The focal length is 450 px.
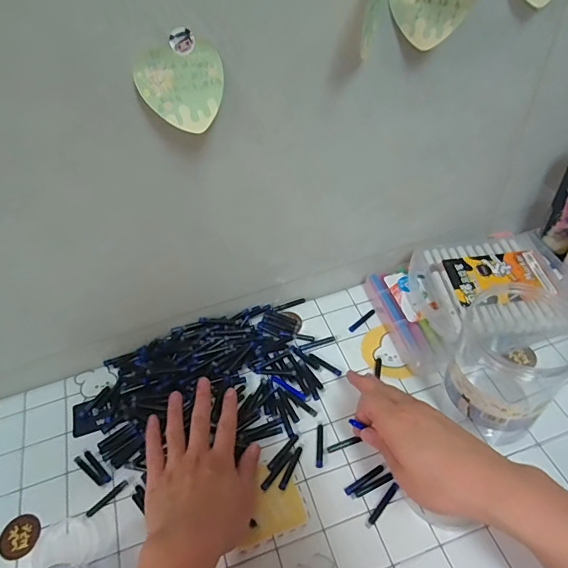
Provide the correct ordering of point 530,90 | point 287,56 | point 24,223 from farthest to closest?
point 530,90, point 24,223, point 287,56

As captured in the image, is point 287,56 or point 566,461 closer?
point 287,56

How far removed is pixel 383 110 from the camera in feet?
1.556

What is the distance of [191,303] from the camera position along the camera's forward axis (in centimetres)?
57.1

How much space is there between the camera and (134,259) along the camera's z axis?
525 millimetres

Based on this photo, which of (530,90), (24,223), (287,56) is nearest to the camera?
(287,56)

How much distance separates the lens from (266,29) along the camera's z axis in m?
0.374

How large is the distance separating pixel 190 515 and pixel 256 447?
0.399 feet

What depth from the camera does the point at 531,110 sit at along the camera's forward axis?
54.5 centimetres

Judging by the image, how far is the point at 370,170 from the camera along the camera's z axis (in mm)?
540

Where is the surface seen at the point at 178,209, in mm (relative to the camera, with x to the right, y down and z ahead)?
(-114, -81, 490)

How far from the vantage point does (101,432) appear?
51.7cm

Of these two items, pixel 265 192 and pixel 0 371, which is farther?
pixel 0 371

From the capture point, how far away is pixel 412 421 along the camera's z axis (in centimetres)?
38.5

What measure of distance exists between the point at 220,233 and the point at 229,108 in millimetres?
142

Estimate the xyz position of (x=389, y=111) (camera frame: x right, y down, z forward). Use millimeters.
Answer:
(111, -182, 477)

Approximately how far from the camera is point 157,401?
1.708 feet

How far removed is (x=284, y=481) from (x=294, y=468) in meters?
0.018

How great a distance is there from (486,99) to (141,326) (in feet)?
1.631

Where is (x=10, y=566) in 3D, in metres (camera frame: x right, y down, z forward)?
(-0.263, 0.271, 0.433)

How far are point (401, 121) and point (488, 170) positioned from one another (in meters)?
0.172

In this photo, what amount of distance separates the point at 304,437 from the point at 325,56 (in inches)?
15.16

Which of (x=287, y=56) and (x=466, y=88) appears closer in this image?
(x=287, y=56)
